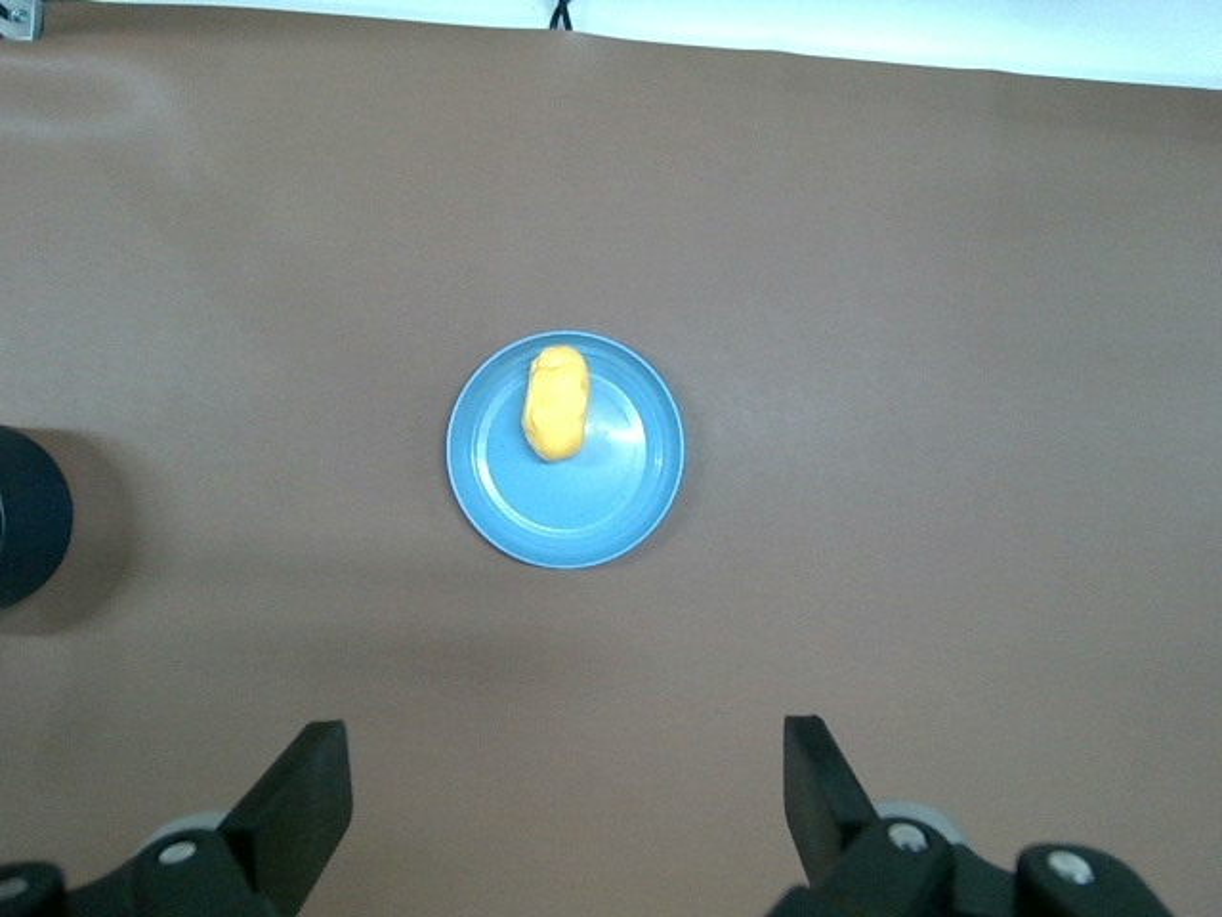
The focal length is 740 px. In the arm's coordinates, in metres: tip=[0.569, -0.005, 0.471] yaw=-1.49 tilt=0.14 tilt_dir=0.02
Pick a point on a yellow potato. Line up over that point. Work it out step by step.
Yellow potato: at (558, 392)
Going straight down, the gripper lands at: (593, 546)
Error right in the image ≈ -0.025 m
Error up in the image ≈ 0.124 m
Image right, in the arm's axes = (cos(yaw), sin(yaw)) = (cos(-1.49), sin(-1.49)) = (0.081, -0.997)
Image up, in the arm's axes = (-sin(yaw), cos(yaw)) = (0.997, 0.081)
Move = error right × image right + error up × image up = -0.025 × (0.081, -0.997) + 0.124 × (0.997, 0.081) = (0.122, 0.035) m
New position = tip + move = (0.569, -0.005) + (0.122, 0.035) = (0.691, 0.030) m
Distance to move = √(0.122² + 0.035²) = 0.127 m
Lined up before moving (within 0.02 m)? 0.127 ≥ 0.02, so no
